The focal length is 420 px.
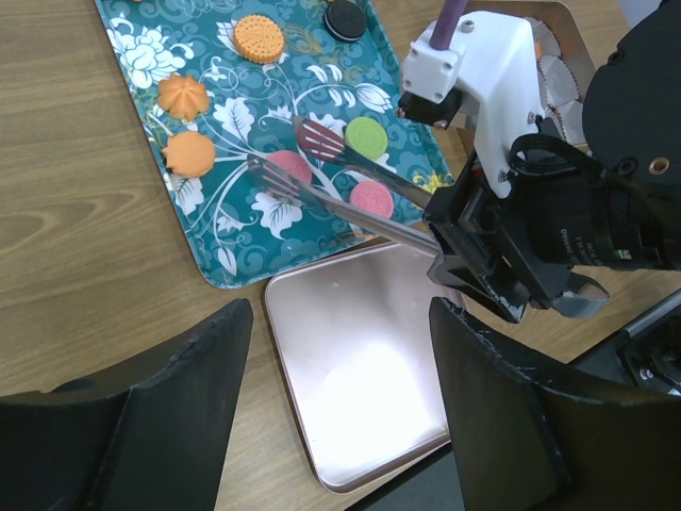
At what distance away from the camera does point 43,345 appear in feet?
0.936

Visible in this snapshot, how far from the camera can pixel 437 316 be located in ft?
0.461

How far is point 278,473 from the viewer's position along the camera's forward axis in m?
0.321

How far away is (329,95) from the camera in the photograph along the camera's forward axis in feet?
1.355

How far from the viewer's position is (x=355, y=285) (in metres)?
0.380

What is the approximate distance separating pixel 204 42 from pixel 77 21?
101 millimetres

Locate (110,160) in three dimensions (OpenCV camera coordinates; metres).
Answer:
(-0.186, -0.078, 0.328)

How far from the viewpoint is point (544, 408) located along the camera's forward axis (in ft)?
0.220

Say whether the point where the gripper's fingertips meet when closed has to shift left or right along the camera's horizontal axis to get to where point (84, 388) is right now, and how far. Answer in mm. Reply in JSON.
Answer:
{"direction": "left", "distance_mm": 44}

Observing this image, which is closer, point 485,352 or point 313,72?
point 485,352

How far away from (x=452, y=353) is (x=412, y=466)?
11.33 inches

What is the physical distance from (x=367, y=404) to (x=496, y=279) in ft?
0.592

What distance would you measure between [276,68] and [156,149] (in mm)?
144

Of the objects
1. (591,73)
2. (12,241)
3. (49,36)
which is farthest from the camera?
(591,73)

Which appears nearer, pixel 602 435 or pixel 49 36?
pixel 602 435

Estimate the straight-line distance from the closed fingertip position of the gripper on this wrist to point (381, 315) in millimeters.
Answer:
238

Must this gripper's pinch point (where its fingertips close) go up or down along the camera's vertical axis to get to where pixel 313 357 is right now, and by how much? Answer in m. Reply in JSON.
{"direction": "down", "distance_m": 0.065}

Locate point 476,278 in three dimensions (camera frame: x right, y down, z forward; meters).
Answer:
(0.083, 0.012, 0.260)

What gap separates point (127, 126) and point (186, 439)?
0.323 meters

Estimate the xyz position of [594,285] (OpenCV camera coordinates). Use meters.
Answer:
(0.148, 0.016, 0.243)

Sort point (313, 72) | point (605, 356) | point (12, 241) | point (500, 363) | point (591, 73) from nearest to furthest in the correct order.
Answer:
1. point (500, 363)
2. point (12, 241)
3. point (313, 72)
4. point (605, 356)
5. point (591, 73)

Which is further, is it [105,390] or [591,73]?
[591,73]

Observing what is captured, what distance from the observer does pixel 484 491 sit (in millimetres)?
95

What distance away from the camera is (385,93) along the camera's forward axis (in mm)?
439

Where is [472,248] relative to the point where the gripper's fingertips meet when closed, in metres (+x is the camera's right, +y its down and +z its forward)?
(0.069, -0.023, 0.068)

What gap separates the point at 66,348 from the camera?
0.289 metres

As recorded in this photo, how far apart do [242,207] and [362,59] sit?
8.48 inches
